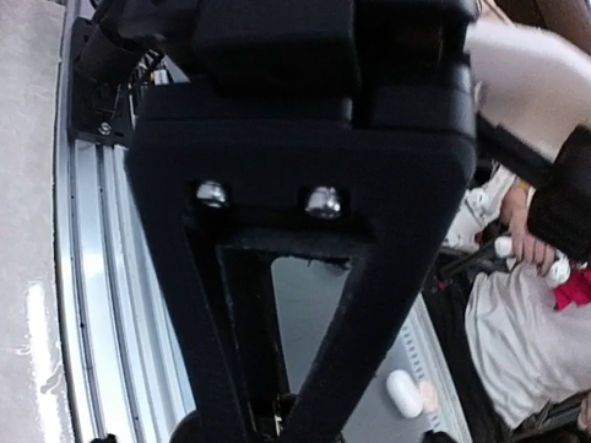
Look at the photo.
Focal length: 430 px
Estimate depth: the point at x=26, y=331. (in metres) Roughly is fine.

Approximately 0.25 m.

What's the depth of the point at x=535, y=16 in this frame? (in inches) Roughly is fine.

Approximately 144 in.

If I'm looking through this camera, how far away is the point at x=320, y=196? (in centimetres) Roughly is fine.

Approximately 7 cm.

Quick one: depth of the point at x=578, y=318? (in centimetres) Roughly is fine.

Approximately 77 cm.

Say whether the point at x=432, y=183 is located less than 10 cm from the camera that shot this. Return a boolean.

True

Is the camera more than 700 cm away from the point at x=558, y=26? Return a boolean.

False

